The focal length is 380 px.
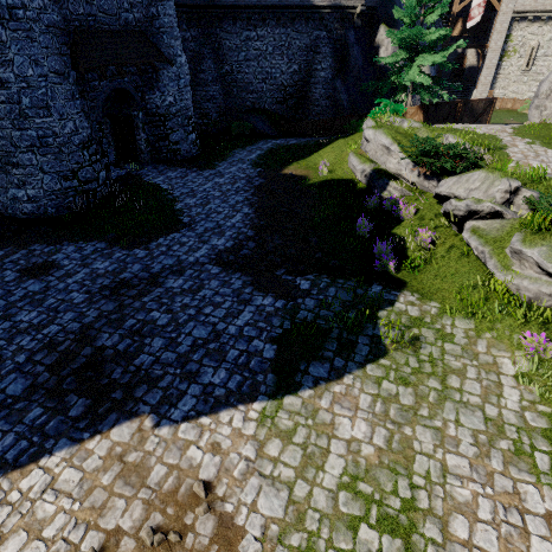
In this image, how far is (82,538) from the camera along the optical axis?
17.4 ft

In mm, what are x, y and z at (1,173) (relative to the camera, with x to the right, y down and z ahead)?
(-11028, -4107, 13797)

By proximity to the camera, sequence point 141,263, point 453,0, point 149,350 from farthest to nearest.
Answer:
point 453,0
point 141,263
point 149,350

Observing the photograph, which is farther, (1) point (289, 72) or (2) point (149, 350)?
(1) point (289, 72)

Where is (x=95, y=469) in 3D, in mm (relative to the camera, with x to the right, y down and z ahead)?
(-2935, 3091, 6095)

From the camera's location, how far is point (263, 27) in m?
24.7

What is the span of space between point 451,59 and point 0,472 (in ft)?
171

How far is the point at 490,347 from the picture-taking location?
8.98 metres

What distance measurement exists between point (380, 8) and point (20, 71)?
83.0 ft

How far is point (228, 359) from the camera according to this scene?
818 centimetres

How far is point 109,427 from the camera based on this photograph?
6.70 metres

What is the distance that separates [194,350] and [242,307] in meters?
1.87

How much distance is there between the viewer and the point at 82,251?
12153 mm

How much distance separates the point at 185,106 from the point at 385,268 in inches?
600

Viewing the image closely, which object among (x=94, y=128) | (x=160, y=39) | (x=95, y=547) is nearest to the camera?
(x=95, y=547)

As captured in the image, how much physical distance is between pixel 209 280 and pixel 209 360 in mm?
3353

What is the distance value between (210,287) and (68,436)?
5094 millimetres

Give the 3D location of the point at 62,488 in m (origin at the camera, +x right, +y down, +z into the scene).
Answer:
(-3.33, 3.26, 5.82)

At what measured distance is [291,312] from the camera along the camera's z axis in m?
9.61

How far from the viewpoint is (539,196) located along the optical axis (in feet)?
38.0

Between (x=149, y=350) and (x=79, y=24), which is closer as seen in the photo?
(x=149, y=350)

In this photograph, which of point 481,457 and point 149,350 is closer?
point 481,457

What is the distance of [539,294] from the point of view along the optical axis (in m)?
9.41
